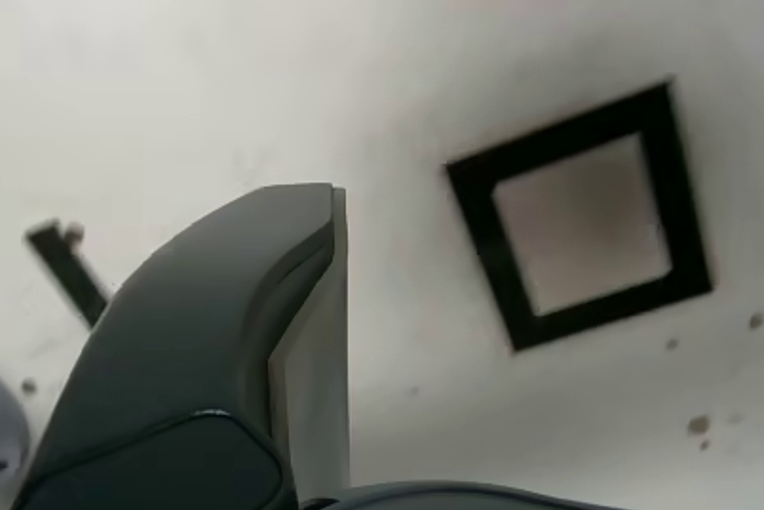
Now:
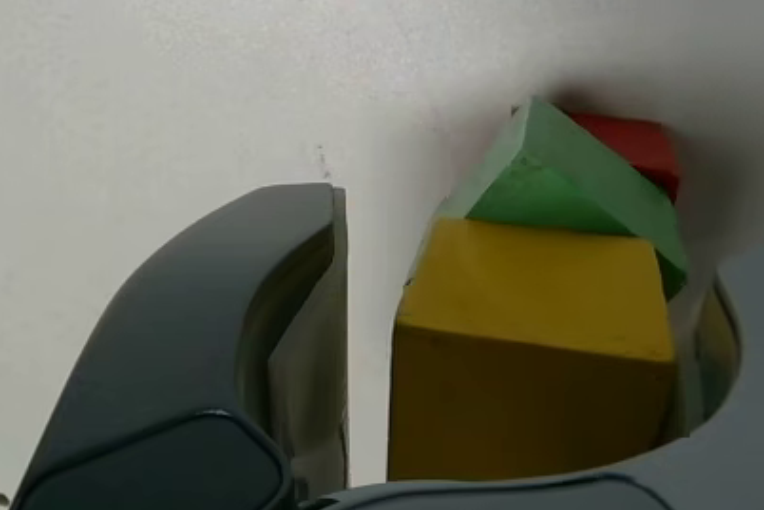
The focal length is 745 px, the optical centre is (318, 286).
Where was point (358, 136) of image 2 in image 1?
out of view
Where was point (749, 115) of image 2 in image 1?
out of view
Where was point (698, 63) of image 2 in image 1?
out of view
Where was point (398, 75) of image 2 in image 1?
out of view
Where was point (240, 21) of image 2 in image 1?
out of view
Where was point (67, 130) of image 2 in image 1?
out of view
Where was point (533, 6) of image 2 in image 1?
out of view
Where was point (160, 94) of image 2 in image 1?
out of view
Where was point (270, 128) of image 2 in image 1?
out of view
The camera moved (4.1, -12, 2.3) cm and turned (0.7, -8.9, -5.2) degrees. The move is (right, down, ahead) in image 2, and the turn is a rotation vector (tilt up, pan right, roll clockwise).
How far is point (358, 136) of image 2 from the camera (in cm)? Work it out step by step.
In image 1: out of view, so can't triangulate
Depth by eye ≈ 22.2 cm
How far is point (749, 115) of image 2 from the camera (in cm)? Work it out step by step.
In image 1: out of view, so can't triangulate
Depth by eye ≈ 19.1 cm
